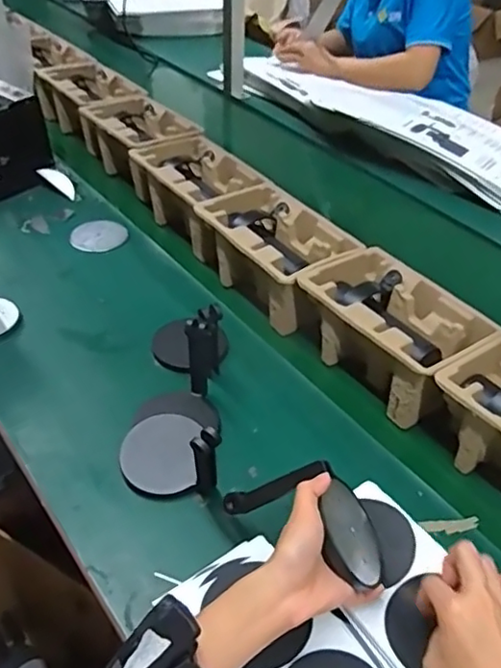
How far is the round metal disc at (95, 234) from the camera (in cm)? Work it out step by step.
Edge pixels: (69, 236), (128, 236)
True size ≈ 9.9 cm
Apparent size = 128 - 69 = 59 px
Focal length ≈ 590 px
Distance = focal length * true size / apparent size = 590 * 9.9 / 59 = 99.0 cm
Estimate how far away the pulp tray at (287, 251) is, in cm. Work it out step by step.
Edge pixels: (223, 286), (329, 220)
True size ≈ 18.7 cm
Apparent size = sqrt((329 - 223)^2 + (286 - 220)^2) = 125 px
Distance = focal length * true size / apparent size = 590 * 18.7 / 125 = 88.3 cm
